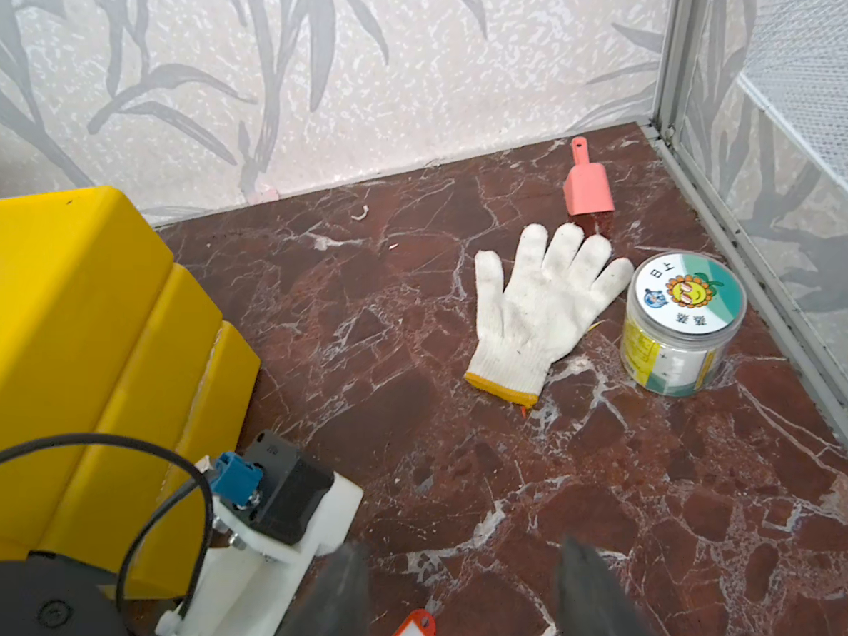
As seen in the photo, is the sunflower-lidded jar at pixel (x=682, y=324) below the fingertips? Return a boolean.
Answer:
False
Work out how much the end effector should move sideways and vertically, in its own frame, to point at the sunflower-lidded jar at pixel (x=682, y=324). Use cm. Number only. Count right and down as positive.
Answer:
16.5, 9.5
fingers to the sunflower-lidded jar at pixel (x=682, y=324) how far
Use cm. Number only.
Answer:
31.5
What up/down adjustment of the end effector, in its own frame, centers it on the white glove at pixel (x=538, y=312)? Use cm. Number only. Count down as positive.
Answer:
14.7
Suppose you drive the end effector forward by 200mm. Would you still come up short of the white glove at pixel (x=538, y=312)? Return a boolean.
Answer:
True
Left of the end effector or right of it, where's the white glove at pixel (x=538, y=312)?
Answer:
right
